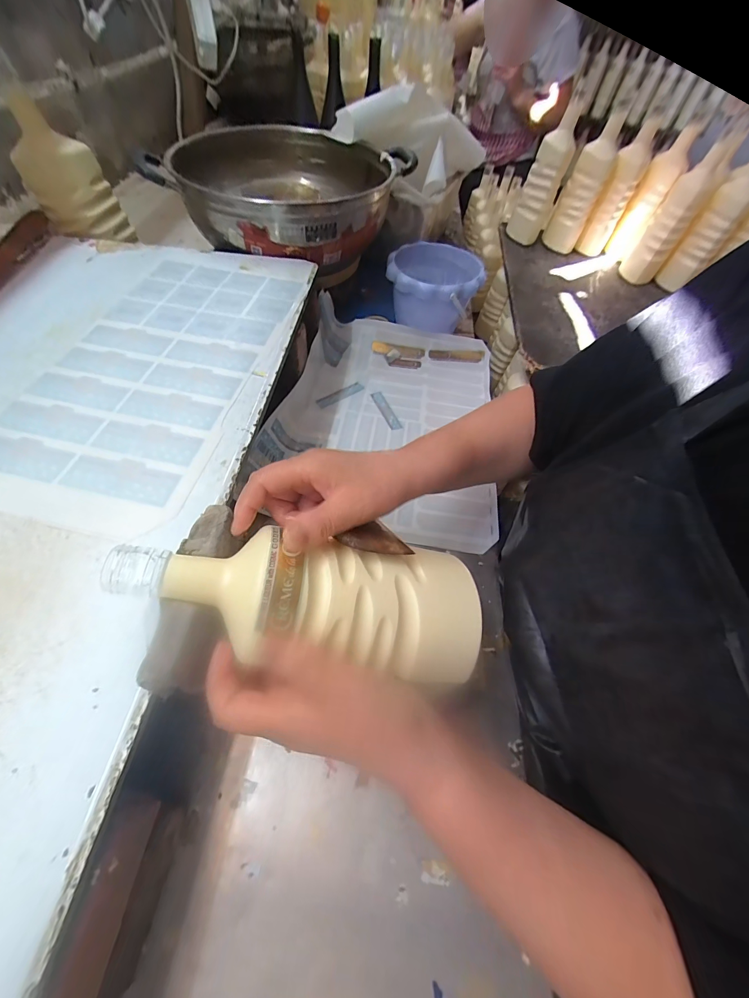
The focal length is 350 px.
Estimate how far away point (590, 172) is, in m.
0.786
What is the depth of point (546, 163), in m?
0.800
